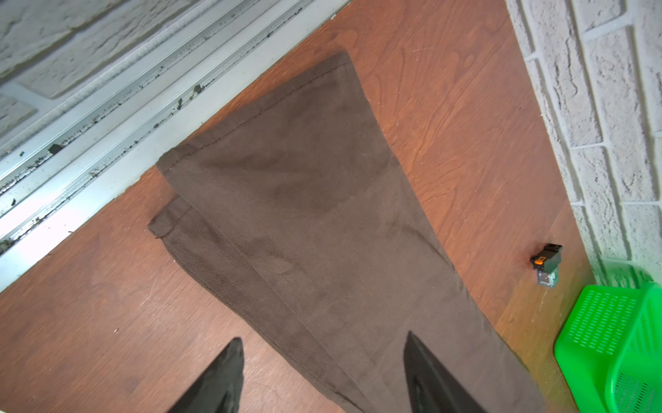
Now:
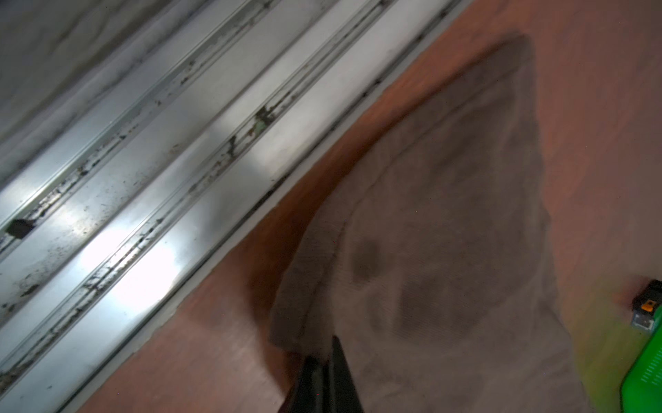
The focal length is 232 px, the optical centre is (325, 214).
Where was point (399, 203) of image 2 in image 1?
[276, 136]
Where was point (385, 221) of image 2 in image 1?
[268, 145]
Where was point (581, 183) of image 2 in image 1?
[432, 146]
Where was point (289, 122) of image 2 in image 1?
[211, 93]
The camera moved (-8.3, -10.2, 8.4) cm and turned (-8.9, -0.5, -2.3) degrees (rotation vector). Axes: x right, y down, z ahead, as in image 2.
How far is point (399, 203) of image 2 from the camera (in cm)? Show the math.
Same point in image 1: (276, 136)
Lens distortion: small
Without the rotation = (276, 136) rotated by (8.9, 0.5, 2.3) degrees = (279, 91)
Parallax in x = 279 - 399 = -120 px
Pixels from centre = 279 - 325 = -46 px
Depth = (focal length * move right - pixels from centre * move ahead) / parallax = (232 * (-8.3) - (-46) * 8.4) / (-120) = (-1925.6 - (-386.4)) / (-120) = -1539.2 / (-120) = 12.8 cm
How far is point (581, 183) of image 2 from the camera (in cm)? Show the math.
Same point in image 1: (432, 146)
Lens distortion: small
Without the rotation = (432, 146) rotated by (8.9, 0.5, 2.3) degrees = (444, 109)
Parallax in x = 444 - 581 = -137 px
Pixels from centre = 444 - 325 = 119 px
Depth = (focal length * move right - pixels from centre * move ahead) / parallax = (232 * (-8.3) - 119 * 8.4) / (-137) = (-1925.6 - 999.6) / (-137) = -2925.2 / (-137) = 21.4 cm
